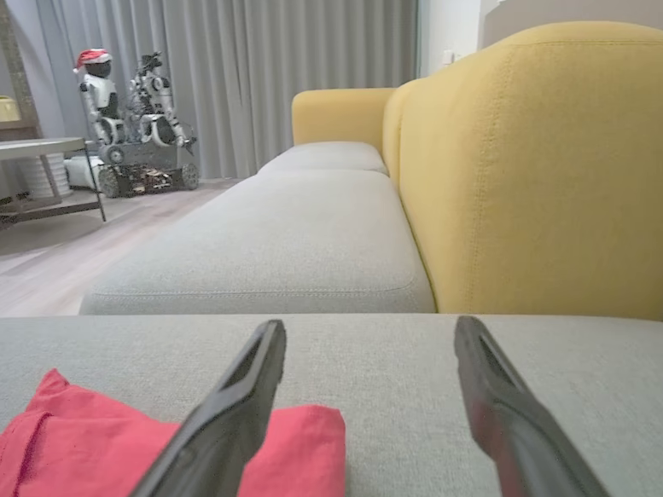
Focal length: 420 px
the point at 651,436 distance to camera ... 10.0 in
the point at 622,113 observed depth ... 18.3 in
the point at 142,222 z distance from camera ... 98.5 in
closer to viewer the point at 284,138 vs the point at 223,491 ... the point at 223,491
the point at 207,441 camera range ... 2.9 in
